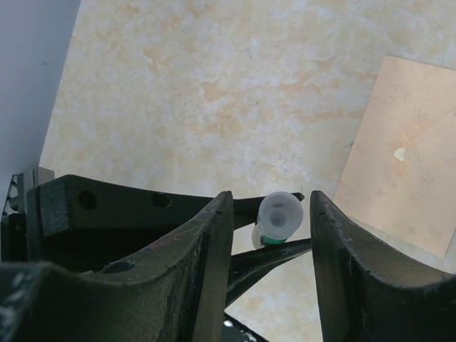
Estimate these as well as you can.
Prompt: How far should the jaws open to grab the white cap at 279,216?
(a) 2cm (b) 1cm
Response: (a)

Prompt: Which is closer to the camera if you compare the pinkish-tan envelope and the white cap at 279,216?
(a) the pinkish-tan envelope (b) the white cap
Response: (b)

